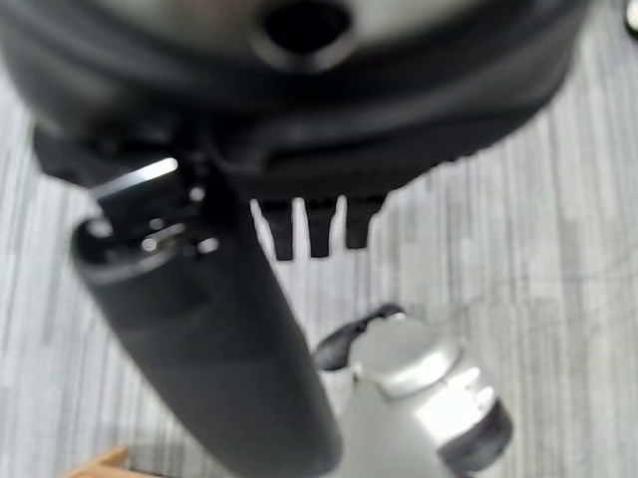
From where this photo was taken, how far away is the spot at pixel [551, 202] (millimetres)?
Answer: 652
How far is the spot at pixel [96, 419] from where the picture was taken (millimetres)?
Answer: 629
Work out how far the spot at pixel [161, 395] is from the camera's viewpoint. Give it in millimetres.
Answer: 68
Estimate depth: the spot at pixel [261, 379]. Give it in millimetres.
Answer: 71
